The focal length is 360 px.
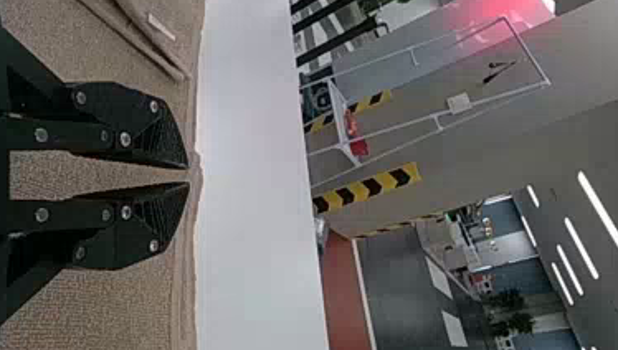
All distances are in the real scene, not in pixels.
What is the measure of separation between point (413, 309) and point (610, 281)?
4.790 m

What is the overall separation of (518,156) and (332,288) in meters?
1.468

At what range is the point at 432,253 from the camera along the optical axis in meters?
7.172

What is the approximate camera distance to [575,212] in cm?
708.9

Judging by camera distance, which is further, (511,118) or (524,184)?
(524,184)

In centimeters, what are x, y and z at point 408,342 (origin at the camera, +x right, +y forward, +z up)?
(105.0, 376.1, -176.6)

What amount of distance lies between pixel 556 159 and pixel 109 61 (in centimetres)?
260.5

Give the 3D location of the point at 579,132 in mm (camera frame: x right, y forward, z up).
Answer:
(1524, 2004, 238)

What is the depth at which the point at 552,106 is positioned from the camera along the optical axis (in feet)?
6.342

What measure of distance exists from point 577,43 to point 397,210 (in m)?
1.478

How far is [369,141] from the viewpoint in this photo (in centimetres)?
240.4

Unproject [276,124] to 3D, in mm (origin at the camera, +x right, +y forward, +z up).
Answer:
(-48, 537, 75)

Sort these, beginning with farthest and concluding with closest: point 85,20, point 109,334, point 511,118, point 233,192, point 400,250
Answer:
point 400,250
point 511,118
point 233,192
point 85,20
point 109,334

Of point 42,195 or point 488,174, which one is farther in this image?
point 488,174

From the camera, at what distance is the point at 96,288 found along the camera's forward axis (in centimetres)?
20.3

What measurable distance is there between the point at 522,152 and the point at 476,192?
488mm

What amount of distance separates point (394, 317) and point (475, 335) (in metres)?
6.952

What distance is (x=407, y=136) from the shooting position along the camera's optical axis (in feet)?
7.498

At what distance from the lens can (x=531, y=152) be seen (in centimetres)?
213.9

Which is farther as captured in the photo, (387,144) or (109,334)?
(387,144)

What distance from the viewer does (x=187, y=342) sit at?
0.245 m

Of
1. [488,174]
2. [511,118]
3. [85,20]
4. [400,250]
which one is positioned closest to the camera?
[85,20]

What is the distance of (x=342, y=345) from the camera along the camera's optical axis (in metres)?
2.341
